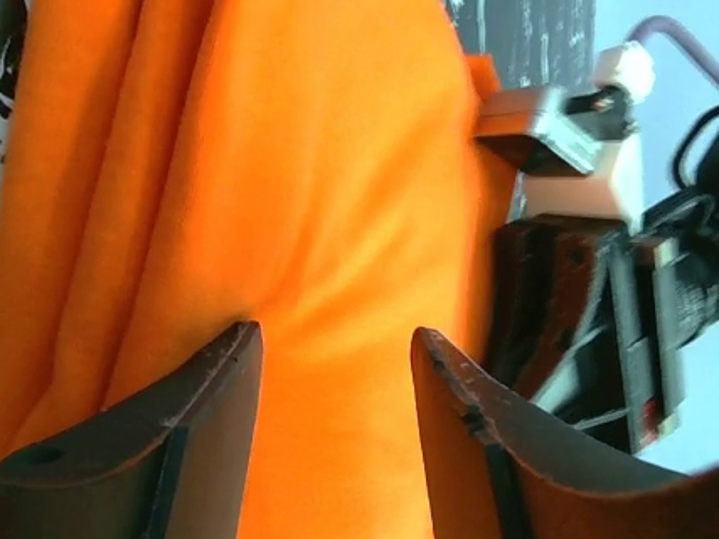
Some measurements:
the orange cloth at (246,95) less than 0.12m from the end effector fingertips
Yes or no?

yes

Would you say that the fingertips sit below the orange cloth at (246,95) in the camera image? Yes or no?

yes

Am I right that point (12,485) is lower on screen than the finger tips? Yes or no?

yes

